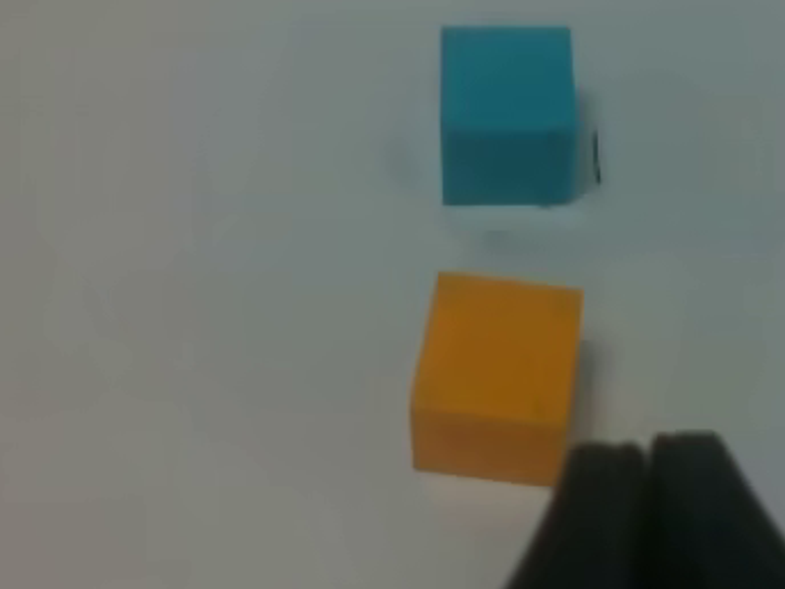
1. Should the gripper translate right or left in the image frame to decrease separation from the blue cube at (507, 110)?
Left
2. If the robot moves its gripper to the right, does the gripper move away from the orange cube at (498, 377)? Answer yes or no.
Yes
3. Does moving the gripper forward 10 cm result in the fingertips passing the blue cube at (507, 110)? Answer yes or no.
No
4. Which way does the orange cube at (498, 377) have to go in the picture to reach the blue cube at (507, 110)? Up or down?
Up
